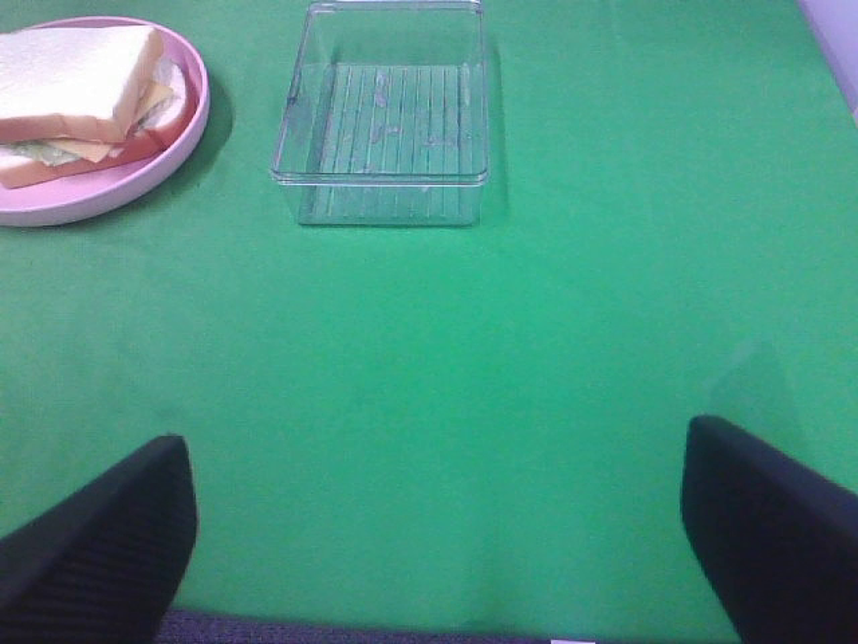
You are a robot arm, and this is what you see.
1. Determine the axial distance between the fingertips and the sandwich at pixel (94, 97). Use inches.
14.4 inches
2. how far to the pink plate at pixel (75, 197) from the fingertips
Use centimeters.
38.7 centimeters
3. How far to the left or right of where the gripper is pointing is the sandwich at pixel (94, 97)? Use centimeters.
left: 21.3 centimeters
